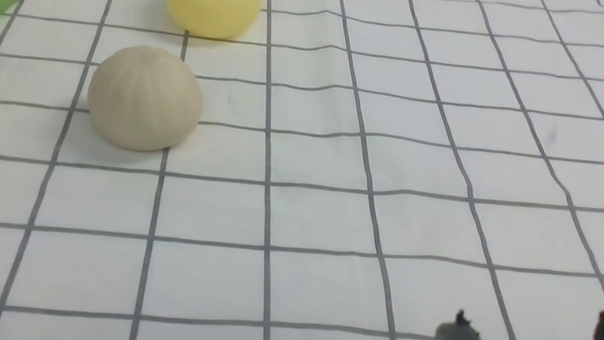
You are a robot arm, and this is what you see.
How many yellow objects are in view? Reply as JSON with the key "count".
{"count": 1}

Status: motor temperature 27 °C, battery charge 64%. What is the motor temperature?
The motor temperature is 27 °C.

What depth would a depth sensor at the camera report for the beige bun located at (x=145, y=100)? (Unit: metres) Answer in a sentence.
The camera is 0.297 m from the beige bun located at (x=145, y=100).

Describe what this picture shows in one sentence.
A rounded beige object that looks like a bun sits on a white cloth with a dark grid pattern, with part of a yellow object and a bit of something green at the top edge.

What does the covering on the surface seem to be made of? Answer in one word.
Fabric

Say the depth of point (x=64, y=323). (Unit: metres) Tell me briefly.
It's about 0.245 m away.

